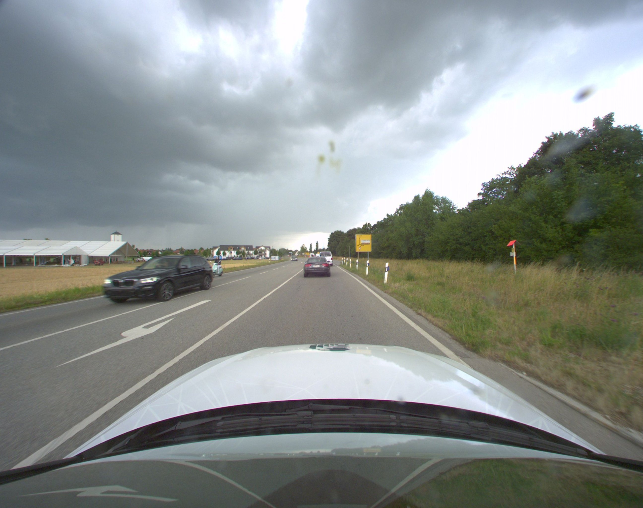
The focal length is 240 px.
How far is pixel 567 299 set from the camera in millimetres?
6452

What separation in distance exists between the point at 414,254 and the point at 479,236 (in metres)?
13.5

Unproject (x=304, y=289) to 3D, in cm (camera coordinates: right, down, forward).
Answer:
(-93, 159, 1038)

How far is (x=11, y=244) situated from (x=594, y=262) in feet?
412

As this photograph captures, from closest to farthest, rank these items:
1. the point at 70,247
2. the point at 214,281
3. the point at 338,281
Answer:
the point at 214,281
the point at 338,281
the point at 70,247

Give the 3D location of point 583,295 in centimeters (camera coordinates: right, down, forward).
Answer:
(637, 106, 596)

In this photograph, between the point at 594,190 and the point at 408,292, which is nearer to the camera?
the point at 408,292

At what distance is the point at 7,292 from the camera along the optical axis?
12.1 meters

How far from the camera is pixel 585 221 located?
12242mm

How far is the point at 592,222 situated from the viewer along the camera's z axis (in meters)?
12.1

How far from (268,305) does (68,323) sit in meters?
4.74

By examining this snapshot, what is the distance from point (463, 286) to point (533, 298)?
8.73 ft

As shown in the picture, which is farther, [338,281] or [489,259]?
[489,259]

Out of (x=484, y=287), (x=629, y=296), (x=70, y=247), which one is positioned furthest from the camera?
(x=70, y=247)

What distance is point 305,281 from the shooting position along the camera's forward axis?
1407 cm

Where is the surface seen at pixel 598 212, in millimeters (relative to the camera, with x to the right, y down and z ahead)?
(13833, -2019, 12224)

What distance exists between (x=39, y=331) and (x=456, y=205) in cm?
3940

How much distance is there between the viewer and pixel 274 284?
1262 centimetres

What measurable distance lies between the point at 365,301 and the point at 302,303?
201cm

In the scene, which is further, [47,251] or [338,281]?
[47,251]

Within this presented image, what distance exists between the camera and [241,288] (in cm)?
1164

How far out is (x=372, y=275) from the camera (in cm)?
1576

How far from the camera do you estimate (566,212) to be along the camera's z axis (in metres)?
14.3
